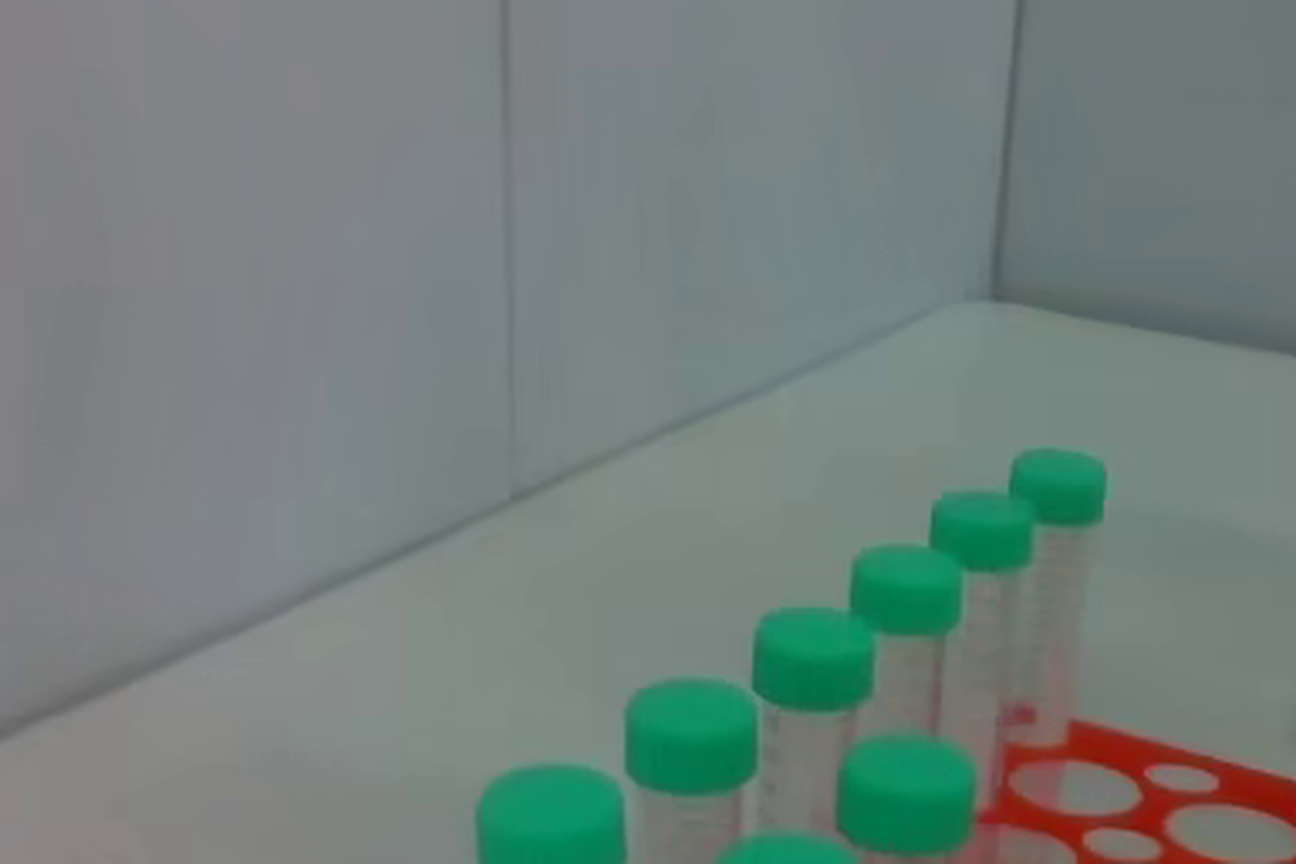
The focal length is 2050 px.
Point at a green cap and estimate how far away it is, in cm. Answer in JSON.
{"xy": [545, 821], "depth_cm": 27.9}
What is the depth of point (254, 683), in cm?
57.2
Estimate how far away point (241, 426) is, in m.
0.582
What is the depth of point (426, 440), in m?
0.656
